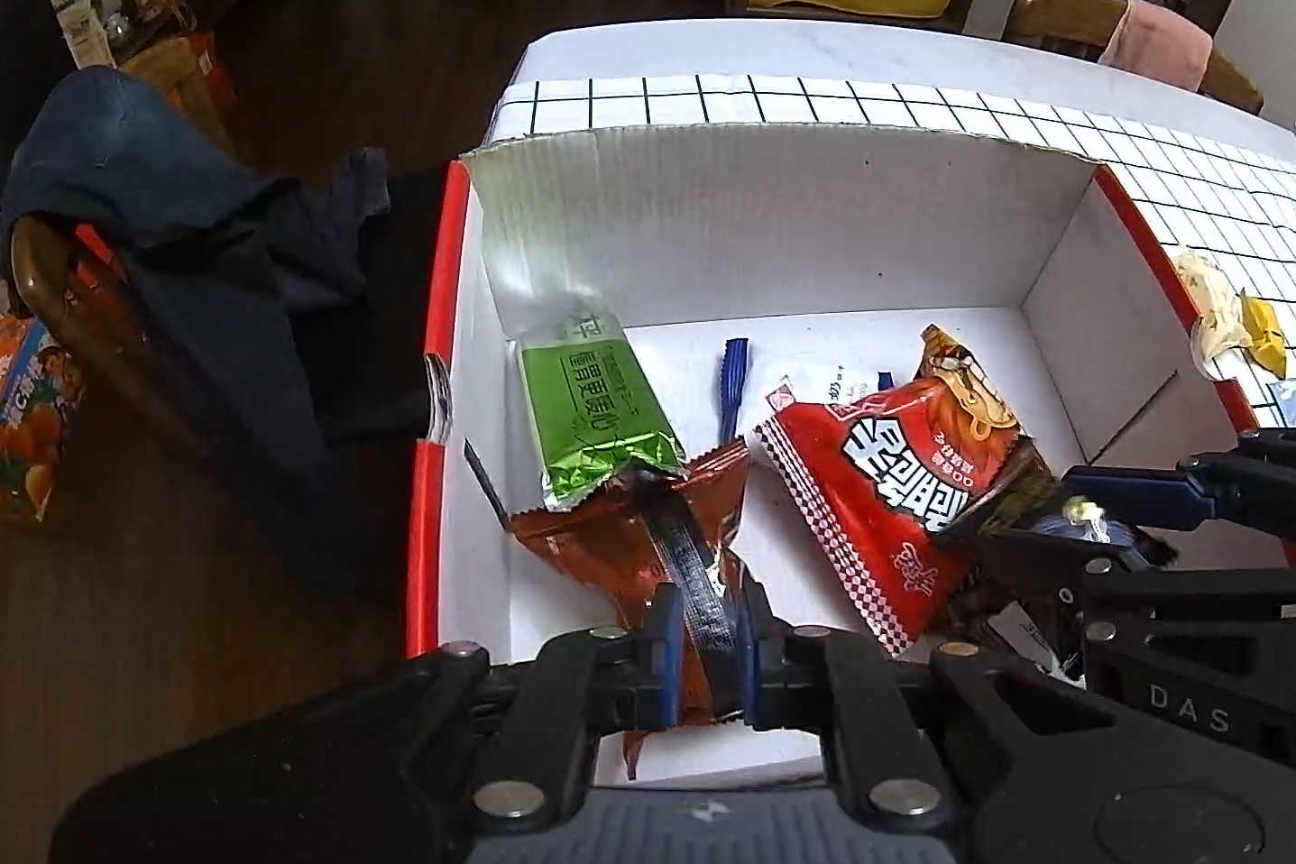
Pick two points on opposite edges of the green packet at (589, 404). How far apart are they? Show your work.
Physical span ≈ 4.4 cm
Endpoints: (532, 423), (648, 385)
Span in pixels = √((648 − 532)² + (423 − 385)²) = 122 px
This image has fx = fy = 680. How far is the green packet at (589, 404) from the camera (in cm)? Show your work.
Distance from the camera = focal length × physical span / span in pixels = 680 × 4.4 / 122 = 24.5 cm
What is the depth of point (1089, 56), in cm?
68.9
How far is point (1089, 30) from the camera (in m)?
0.656
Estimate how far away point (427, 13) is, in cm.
191.3
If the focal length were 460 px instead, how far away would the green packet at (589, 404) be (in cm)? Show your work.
Distance from the camera = focal length × physical span / span in pixels = 460 × 4.4 / 122 = 16.6 cm
